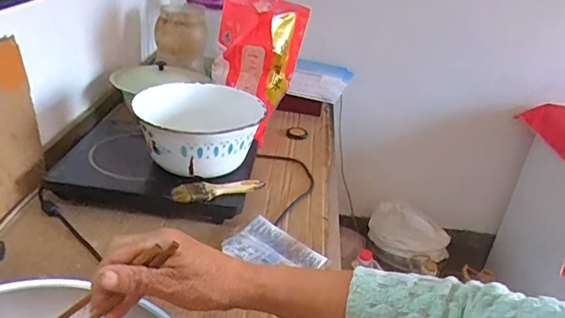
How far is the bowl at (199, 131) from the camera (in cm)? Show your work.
Edge pixels: (131, 110), (267, 110)
Real span across the line of sight ≈ 27.2 cm
Span in pixels = 267 - 131 = 136 px
Focal length ≈ 490 px
Distance = focal length * real span / span in pixels = 490 * 27.2 / 136 = 98.0 cm
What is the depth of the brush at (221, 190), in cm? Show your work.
Edge pixels: (170, 193), (263, 187)
Real span across the line of sight ≈ 16.7 cm
Span in pixels = sqrt((263 - 170)^2 + (193 - 187)^2) = 93 px
Distance = focal length * real span / span in pixels = 490 * 16.7 / 93 = 88.0 cm
